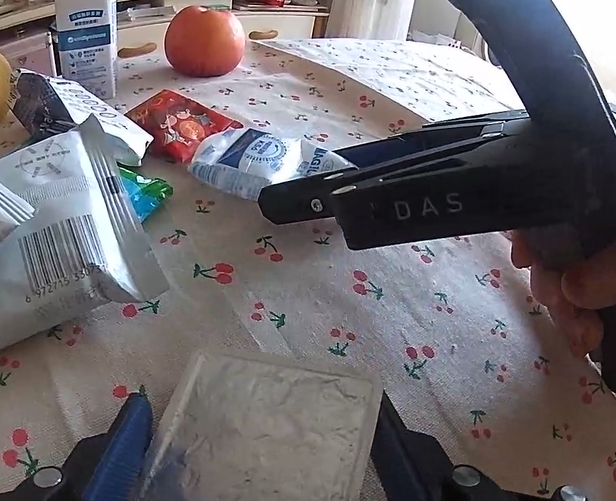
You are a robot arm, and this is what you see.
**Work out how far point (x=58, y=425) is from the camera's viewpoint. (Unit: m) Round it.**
0.10 metres

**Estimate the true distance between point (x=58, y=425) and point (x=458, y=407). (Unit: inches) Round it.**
6 inches

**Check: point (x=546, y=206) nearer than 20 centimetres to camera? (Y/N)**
Y

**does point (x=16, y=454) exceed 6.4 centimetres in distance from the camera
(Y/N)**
Y

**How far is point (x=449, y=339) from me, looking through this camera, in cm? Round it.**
16 centimetres

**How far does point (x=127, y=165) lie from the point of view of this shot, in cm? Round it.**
20 centimetres

